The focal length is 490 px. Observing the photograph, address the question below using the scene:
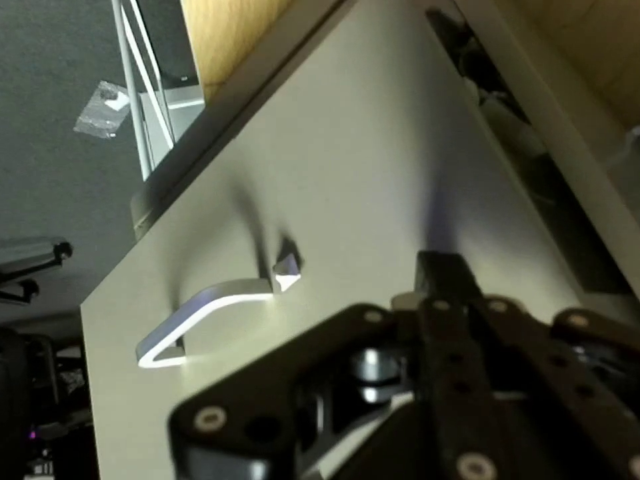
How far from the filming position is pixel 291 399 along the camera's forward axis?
0.092 m

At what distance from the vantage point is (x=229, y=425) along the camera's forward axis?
0.085 meters

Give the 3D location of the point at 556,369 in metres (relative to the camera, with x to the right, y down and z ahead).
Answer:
(0.046, 0.025, 0.092)

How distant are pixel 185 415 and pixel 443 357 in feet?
0.162

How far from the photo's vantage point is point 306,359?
0.102 m

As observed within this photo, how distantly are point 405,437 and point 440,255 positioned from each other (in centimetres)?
8.5

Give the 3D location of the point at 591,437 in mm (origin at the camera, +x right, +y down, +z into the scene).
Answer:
(42, 30, 73)

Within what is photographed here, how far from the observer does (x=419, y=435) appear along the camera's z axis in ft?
0.275

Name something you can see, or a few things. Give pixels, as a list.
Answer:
- handle (199, 309)

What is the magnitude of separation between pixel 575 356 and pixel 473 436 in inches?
1.47

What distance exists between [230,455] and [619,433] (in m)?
0.062

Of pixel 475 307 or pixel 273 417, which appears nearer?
pixel 273 417

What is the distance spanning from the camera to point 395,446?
0.082 m

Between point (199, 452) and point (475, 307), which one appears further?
point (475, 307)

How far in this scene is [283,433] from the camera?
0.284 feet

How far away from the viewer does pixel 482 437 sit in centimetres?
7.2

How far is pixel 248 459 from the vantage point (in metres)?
0.085
